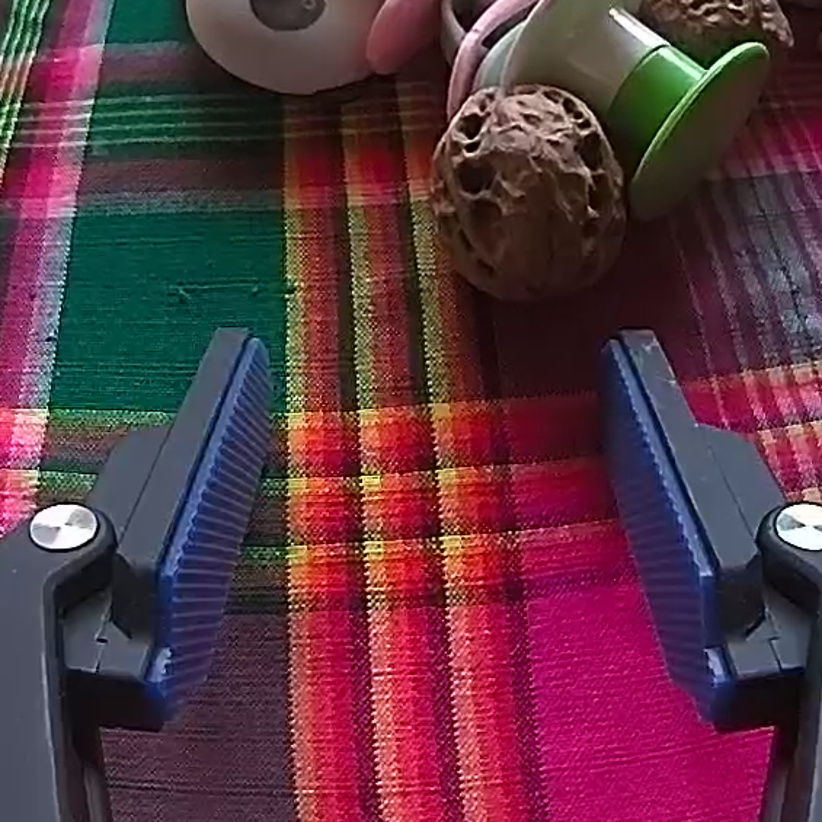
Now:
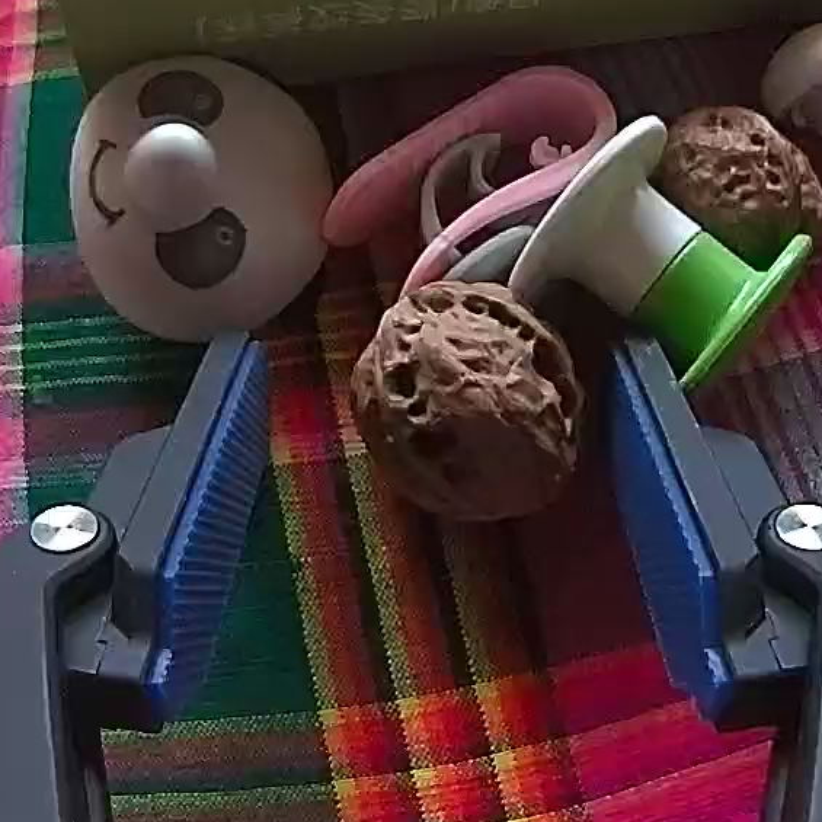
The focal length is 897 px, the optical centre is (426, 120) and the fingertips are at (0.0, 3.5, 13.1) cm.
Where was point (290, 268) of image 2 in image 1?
[348, 54]
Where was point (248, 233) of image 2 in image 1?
[325, 5]
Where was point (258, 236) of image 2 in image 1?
[332, 11]
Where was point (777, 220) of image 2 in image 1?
[736, 33]
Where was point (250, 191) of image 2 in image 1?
out of view
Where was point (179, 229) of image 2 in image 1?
out of view
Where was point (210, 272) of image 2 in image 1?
[293, 22]
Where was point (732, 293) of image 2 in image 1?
[687, 86]
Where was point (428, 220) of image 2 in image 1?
[448, 34]
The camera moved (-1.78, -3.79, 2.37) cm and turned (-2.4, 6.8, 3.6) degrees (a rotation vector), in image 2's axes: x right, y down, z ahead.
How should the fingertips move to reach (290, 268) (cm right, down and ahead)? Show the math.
In image 1: (348, 54)
Lens distortion: small
With the camera's turn undone = (348, 54) rotated by (2.4, -6.8, -3.6) degrees = (233, 23)
Parallax in y = 23 - 268 = -245 px
Pixels from centre = 23 - 120 = -97 px
Depth = (focal length · move down - pixels from centre · move ahead) / parallax = (897 · (-3.79) - (-97) · 2.37) / (-245) = (-3399.63 - (-229.89)) / (-245) = -3169.74 / (-245) = 12.9 cm
Right of the camera = (x - centre x) · depth / focal length = (290 - 426) · 12.9 / 897 = -2.0 cm
Down from the camera = (y - centre y) · depth / focal length = (268 - 120) · 12.9 / 897 = 2.1 cm
Offset = (right, down, depth) - fingertips = (-2.0, 2.1, 12.9) - (0.0, 3.5, 13.1) = (-2.0, -1.4, -0.2) cm
Between the fingers? maybe
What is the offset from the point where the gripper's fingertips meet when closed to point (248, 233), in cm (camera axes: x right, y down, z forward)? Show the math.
In image 1: (325, 5)
Lens distortion: small
With the camera's turn undone = (325, 5) rotated by (2.4, -6.8, -3.6) degrees = (206, -26)
Parallax in y = -26 - 233 = -259 px
Pixels from centre = -26 - 120 = -146 px
Depth = (focal length · move down - pixels from centre · move ahead) / parallax = (897 · (-3.79) - (-146) · 2.37) / (-259) = (-3399.63 - (-346.02)) / (-259) = -3053.61 / (-259) = 11.8 cm
Right of the camera = (x - centre x) · depth / focal length = (248 - 426) · 11.8 / 897 = -2.3 cm
Down from the camera = (y - centre y) · depth / focal length = (233 - 120) · 11.8 / 897 = 1.5 cm
Offset = (right, down, depth) - fingertips = (-2.3, 1.5, 11.8) - (0.0, 3.5, 13.1) = (-2.3, -2.0, -1.3) cm
Between the fingers? no
